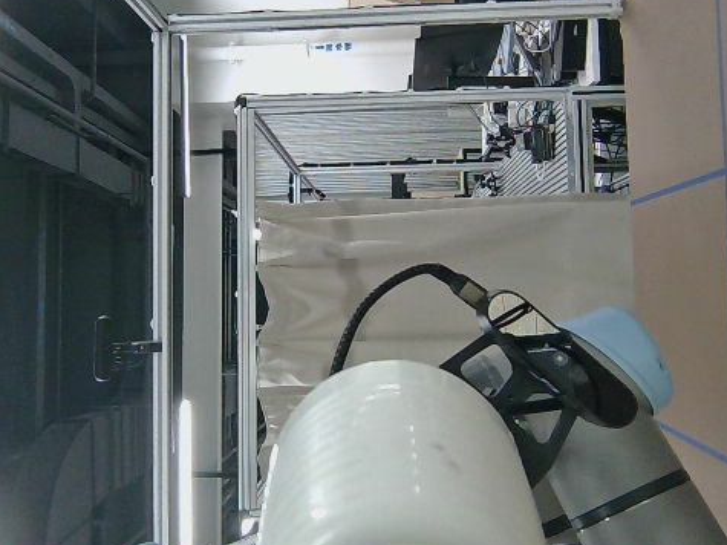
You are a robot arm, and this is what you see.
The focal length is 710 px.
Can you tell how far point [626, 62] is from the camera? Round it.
Approximately 1.4 m.
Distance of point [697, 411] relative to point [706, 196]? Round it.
0.3 m
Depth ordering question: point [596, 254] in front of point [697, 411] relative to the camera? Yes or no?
no
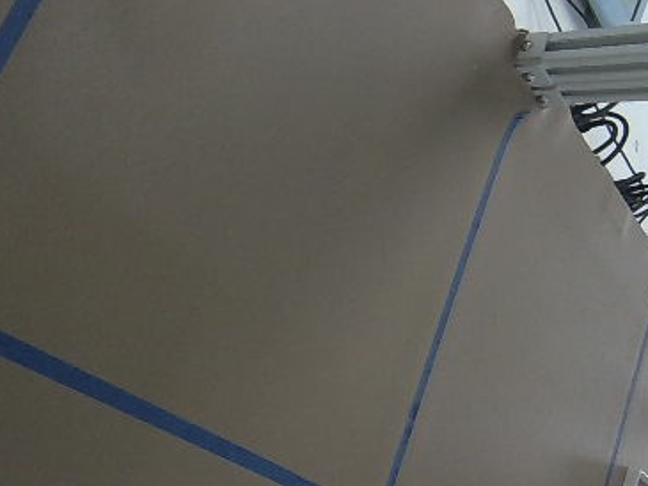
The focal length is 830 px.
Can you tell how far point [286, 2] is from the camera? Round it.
Approximately 0.5 m.
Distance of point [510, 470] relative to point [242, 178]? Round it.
0.4 m
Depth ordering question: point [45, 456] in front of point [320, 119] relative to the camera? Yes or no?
yes
